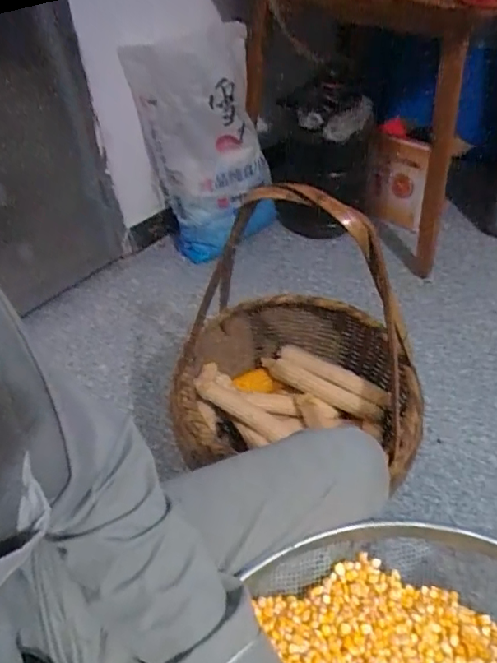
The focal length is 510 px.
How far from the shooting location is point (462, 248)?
4.709 feet

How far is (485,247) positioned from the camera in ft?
4.73

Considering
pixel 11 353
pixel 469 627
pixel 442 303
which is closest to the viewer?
pixel 11 353

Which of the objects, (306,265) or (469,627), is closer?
(469,627)

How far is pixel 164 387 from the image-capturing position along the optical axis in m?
1.16

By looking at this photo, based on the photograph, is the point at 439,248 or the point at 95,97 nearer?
the point at 95,97

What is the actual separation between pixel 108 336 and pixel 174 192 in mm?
396

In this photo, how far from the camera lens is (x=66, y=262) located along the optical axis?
1.32 metres

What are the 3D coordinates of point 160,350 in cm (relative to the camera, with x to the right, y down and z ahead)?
(-20.7, 4.4, 121.3)

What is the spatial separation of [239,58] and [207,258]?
0.49 metres

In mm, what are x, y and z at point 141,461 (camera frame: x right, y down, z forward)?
(-94, 115, 452)

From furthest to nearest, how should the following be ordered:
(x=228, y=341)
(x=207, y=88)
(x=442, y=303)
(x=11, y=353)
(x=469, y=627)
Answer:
(x=442, y=303) > (x=207, y=88) > (x=228, y=341) > (x=469, y=627) > (x=11, y=353)

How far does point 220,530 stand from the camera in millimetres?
450

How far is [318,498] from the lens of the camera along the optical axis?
1.609 ft

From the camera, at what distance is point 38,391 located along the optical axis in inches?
14.15

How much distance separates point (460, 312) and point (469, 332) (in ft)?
0.22

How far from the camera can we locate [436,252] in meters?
1.43

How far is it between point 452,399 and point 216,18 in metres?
0.90

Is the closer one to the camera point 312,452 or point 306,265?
point 312,452

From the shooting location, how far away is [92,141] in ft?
4.00

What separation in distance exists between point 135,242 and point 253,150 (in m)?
0.41

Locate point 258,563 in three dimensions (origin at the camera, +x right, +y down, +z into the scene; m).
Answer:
(0.009, 0.210, 0.465)

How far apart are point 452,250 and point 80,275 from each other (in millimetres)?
1022
